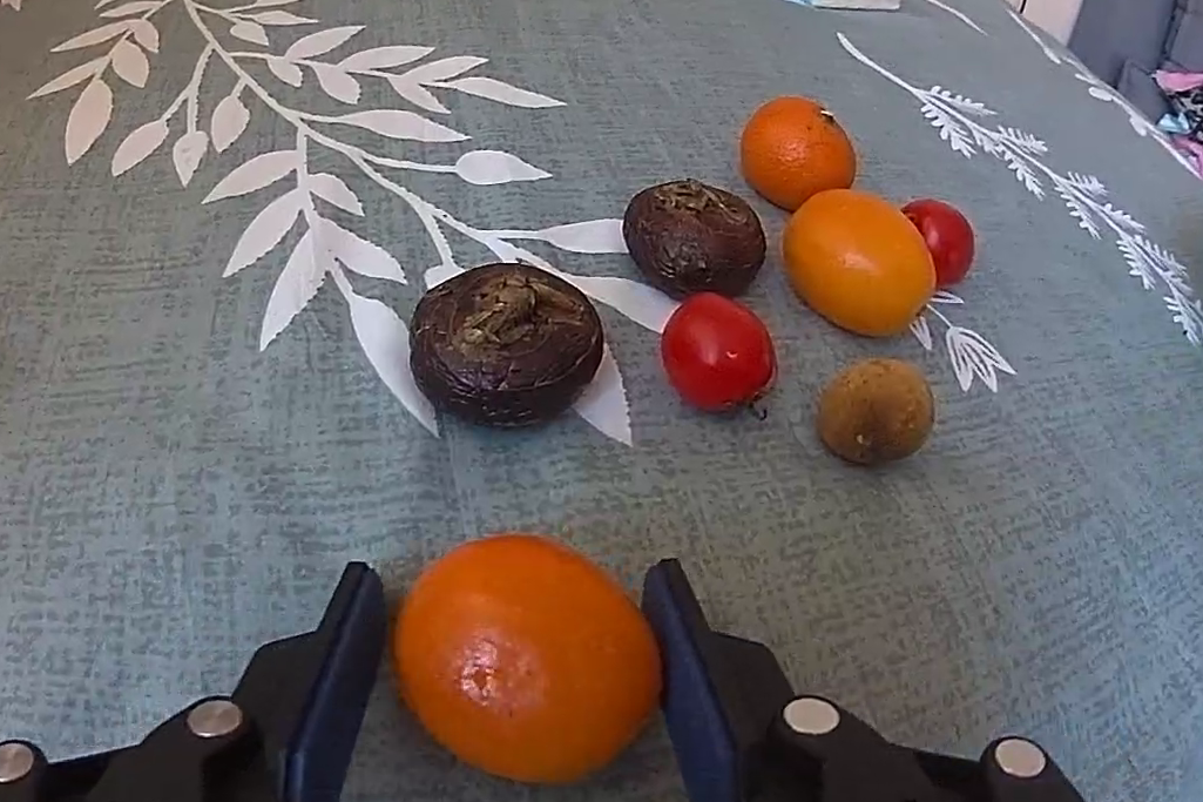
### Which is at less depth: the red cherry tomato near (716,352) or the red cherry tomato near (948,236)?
the red cherry tomato near (716,352)

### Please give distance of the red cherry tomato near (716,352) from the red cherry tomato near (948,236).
approximately 10.7 centimetres

